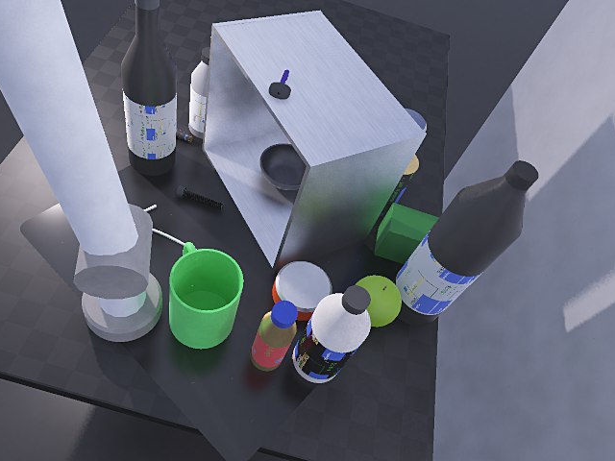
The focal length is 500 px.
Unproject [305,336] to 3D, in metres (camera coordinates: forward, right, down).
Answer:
(0.629, -0.003, 0.135)

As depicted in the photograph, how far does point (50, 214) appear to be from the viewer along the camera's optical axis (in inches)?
28.78

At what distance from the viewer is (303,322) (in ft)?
2.381

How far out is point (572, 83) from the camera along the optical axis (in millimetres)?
1051

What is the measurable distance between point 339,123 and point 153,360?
39.0cm

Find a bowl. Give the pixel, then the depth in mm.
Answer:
(282, 166), 879 mm

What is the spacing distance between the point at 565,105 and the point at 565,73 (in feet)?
0.302

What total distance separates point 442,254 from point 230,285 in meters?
0.283

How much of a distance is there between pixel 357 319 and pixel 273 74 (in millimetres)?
332

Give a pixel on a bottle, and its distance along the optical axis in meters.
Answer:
(274, 336), 0.589 meters

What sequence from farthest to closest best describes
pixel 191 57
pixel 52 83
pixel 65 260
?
pixel 191 57 > pixel 65 260 > pixel 52 83

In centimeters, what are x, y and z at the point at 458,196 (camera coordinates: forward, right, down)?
(60.7, 18.4, -4.1)

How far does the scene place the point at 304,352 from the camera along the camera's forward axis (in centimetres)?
63.9

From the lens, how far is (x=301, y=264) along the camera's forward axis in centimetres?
74.0

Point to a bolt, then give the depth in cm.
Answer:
(198,198), 79.5 cm

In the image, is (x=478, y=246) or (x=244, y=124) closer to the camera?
(x=478, y=246)

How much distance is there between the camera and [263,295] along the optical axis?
2.415ft

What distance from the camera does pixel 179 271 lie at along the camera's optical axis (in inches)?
24.70

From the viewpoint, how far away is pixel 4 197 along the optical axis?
0.730 meters

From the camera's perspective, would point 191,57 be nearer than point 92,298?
No
